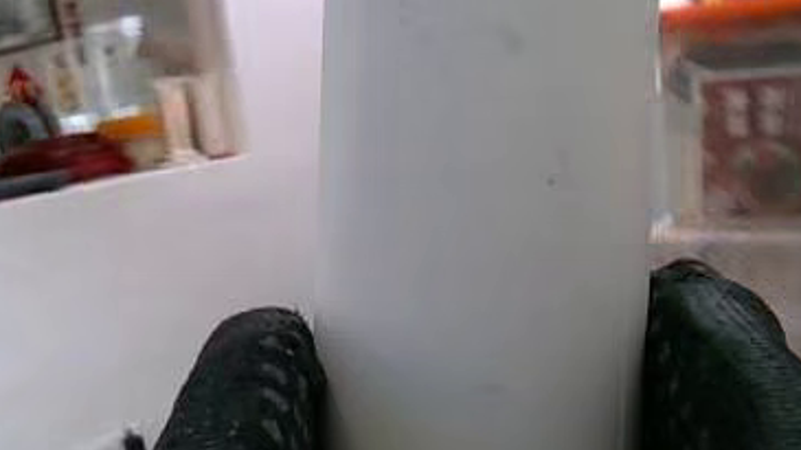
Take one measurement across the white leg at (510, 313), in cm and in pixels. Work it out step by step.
Real size ≈ 3.1 cm
Opposite edges: (317, 313), (644, 313)
Apparent size = 644 − 317 = 327 px
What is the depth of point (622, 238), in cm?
8.1
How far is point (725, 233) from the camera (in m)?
0.985
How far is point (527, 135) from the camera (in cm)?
7.5
